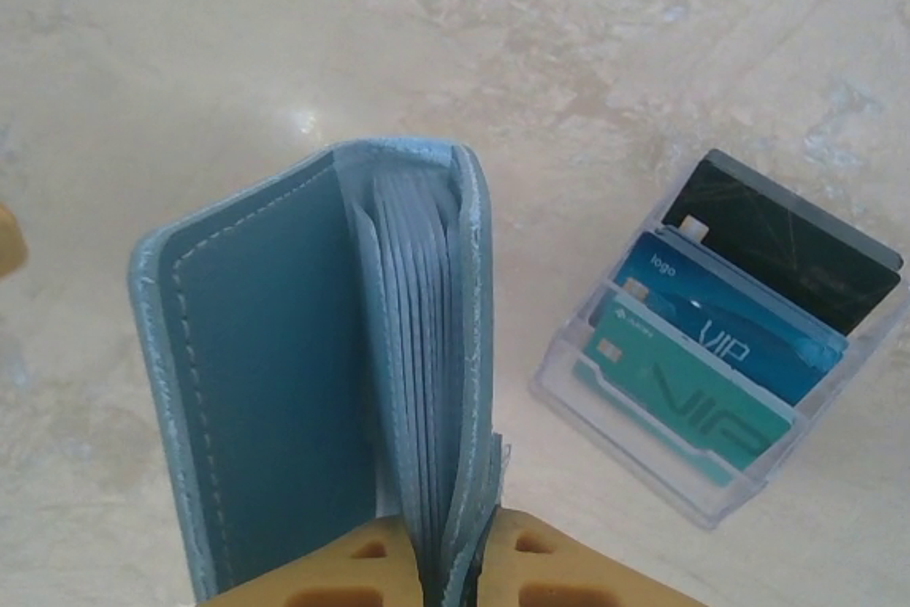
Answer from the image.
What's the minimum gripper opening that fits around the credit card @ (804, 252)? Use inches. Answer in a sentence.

The width of the credit card @ (804, 252) is 1.4 inches.

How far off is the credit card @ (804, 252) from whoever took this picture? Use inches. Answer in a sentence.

The range from the camera to the credit card @ (804, 252) is 9.9 inches.

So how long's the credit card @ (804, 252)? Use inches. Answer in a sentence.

The longest measurement of the credit card @ (804, 252) is around 3.5 inches.

